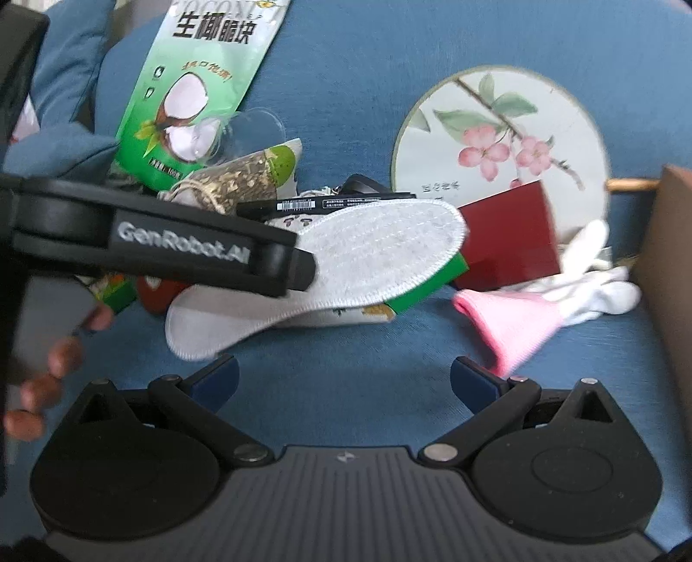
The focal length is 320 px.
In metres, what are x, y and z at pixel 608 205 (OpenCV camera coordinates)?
(0.231, -0.071, 0.212)

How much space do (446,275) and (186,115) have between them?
29.9 cm

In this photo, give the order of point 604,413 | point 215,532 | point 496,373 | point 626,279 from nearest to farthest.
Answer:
1. point 215,532
2. point 604,413
3. point 496,373
4. point 626,279

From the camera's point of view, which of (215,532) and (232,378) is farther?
(232,378)

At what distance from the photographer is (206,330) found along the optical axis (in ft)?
0.667

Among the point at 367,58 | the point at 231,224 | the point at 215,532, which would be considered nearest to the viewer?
the point at 215,532

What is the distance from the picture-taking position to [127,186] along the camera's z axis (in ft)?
0.858

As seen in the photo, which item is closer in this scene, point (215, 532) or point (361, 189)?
point (215, 532)

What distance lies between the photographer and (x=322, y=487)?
0.048 m

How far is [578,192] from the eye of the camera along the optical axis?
21.8cm

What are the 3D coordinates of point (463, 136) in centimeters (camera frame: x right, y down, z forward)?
(9.4, -12.2, 23.5)

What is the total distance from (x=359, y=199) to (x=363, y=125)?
0.081 metres

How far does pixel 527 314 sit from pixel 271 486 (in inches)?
6.79

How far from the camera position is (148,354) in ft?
0.673

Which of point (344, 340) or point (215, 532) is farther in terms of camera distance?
point (344, 340)

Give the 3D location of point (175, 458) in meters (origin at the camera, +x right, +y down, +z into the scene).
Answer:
(-0.034, 0.034, 0.050)

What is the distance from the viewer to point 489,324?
0.170 meters

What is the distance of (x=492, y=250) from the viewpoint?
20.4 centimetres

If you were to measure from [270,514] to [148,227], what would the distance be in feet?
0.321

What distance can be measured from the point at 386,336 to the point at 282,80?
254mm

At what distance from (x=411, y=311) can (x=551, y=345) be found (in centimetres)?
10.4

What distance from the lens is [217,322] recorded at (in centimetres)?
20.5

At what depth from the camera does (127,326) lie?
230mm
